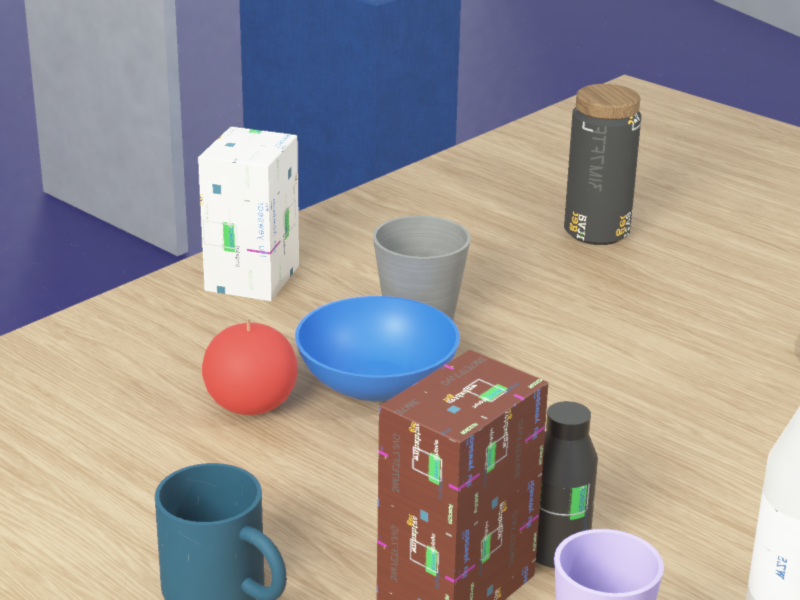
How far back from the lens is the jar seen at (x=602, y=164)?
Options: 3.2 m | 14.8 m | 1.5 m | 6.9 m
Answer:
1.5 m
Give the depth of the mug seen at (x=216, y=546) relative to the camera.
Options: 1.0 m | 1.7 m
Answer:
1.0 m
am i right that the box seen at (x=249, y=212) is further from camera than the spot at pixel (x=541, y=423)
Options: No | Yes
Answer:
Yes
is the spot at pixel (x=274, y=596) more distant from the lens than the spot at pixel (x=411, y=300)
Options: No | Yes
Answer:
No
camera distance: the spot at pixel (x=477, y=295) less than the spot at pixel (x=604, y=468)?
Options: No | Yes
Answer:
No
